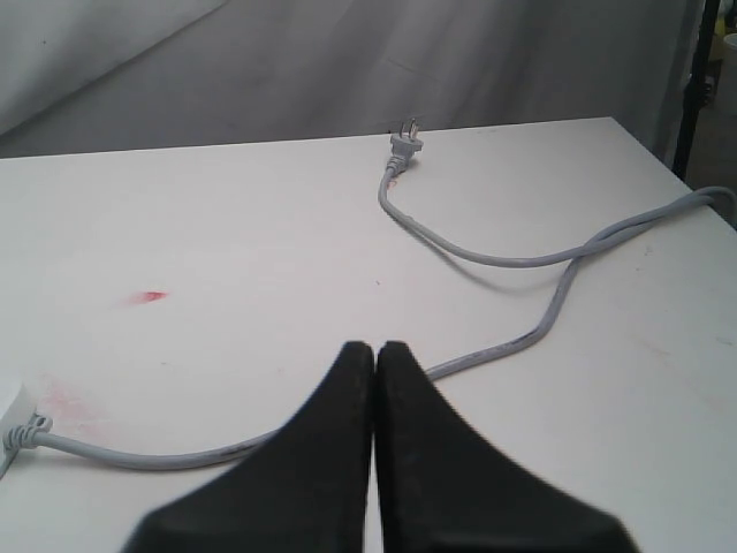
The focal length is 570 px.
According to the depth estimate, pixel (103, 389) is 36.3 cm from the camera.
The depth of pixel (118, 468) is 31.5 cm.
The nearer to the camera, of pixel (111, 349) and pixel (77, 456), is pixel (77, 456).
